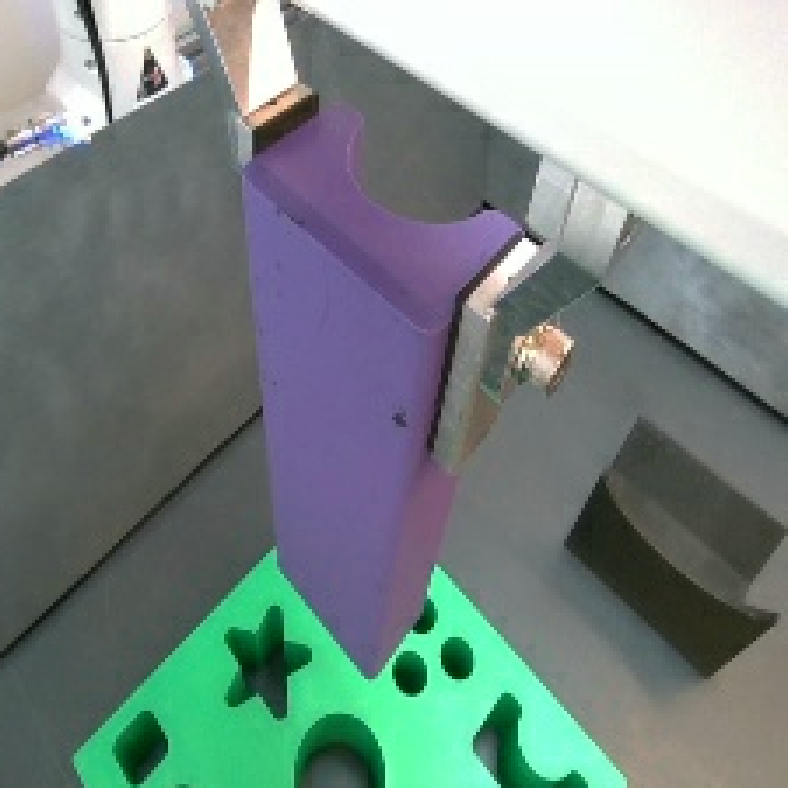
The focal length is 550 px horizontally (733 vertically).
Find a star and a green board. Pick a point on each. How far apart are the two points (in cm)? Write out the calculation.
Star: at (267, 660), depth ≈ 37.1 cm
Green board: at (478, 779), depth ≈ 30.3 cm
Difference in the image plane ≈ 12.8 cm
Depth difference = 37.1 - 30.3 = 6.8 cm
Straight-line distance = √(difference in the image plane² + depth difference²) = √(12.8² + 6.8²) = 14.5 cm
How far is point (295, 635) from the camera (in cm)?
33.9
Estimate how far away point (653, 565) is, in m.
0.37
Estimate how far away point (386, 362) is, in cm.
12.1
